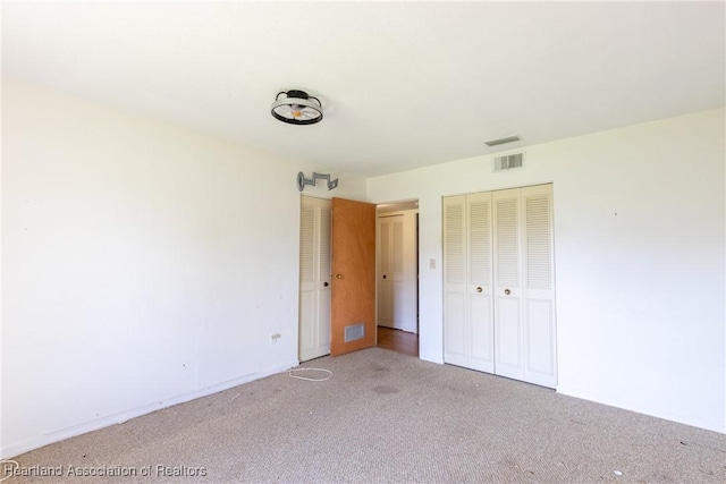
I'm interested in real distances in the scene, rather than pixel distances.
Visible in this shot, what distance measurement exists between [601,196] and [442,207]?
1.66 metres

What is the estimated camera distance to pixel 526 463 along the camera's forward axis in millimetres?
2160

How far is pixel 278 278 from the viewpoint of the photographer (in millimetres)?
3846

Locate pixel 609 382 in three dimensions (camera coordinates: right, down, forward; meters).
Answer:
(2.19, 1.25, 3.00)

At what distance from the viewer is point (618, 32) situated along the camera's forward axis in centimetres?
176

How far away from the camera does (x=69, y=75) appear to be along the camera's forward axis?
2.20 m

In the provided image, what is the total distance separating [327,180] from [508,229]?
7.54 feet

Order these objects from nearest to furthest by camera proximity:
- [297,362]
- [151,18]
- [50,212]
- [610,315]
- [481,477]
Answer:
[151,18] → [481,477] → [50,212] → [610,315] → [297,362]

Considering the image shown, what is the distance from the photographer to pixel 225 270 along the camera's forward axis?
337 centimetres

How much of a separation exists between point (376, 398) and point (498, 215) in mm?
2339

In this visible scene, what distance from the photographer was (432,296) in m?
4.31

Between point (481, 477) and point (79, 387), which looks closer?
point (481, 477)

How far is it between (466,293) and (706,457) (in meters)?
2.23

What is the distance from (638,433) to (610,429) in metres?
0.17

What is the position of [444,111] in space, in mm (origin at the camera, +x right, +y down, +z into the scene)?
(652, -1048, 2715)

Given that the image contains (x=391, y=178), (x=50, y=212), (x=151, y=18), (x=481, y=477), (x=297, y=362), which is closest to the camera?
(x=151, y=18)

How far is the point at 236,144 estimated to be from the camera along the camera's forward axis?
349cm

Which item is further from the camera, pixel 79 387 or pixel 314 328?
pixel 314 328

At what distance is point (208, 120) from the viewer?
2.91 metres

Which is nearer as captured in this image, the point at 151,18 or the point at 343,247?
the point at 151,18

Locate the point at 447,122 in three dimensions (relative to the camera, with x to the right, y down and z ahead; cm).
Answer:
(74, -104, 294)

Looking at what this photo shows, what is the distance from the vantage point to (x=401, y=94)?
2.44 m

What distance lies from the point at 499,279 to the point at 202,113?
3.36 meters
